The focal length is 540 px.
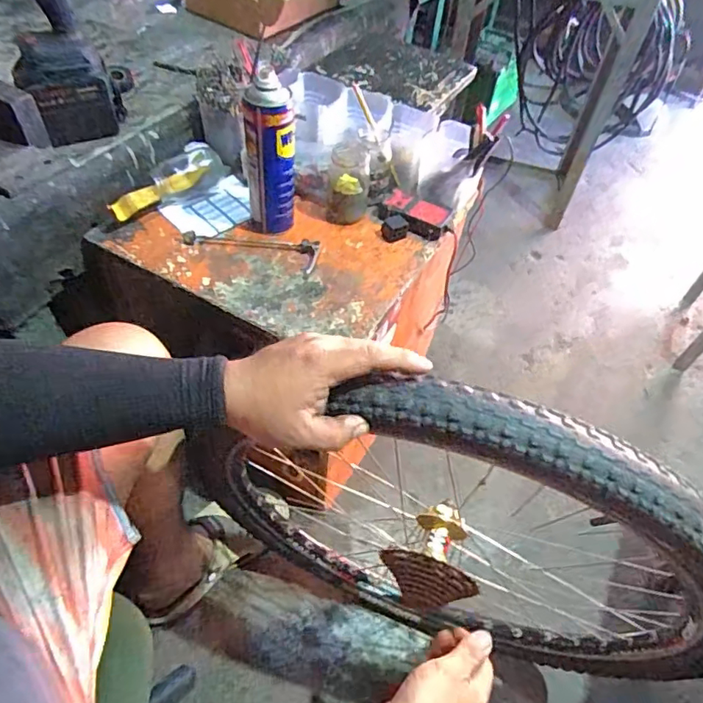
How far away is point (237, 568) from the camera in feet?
3.08

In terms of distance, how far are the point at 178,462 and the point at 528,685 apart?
0.67 metres

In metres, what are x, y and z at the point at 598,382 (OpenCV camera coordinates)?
(0.594, 0.073, 1.289)

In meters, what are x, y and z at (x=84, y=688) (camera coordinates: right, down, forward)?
(-0.233, 0.294, 0.468)

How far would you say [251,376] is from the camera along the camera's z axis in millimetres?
428

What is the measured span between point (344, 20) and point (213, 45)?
0.34 meters

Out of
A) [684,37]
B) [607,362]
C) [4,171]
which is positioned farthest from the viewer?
[684,37]

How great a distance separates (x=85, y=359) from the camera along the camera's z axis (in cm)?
43.3

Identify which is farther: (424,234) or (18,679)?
(424,234)

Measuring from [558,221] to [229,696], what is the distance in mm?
1473

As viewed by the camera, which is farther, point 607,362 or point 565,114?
point 565,114

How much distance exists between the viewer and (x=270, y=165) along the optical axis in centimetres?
72.0

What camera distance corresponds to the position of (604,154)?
74.19 inches

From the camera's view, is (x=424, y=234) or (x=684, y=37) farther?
(x=684, y=37)

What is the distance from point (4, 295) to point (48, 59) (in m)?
0.32

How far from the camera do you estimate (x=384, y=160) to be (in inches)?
33.06

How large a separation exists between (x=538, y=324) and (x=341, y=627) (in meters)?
0.88

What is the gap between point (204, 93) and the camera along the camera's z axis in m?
0.84

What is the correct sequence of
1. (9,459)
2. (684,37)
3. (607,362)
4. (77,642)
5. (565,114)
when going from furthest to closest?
(565,114) > (684,37) > (607,362) > (77,642) > (9,459)

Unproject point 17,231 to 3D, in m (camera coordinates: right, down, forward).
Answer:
(-0.434, -0.156, 0.695)

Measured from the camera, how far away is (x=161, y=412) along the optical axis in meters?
0.46

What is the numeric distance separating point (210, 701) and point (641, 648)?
0.62 meters

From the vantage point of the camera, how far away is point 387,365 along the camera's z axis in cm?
41.9
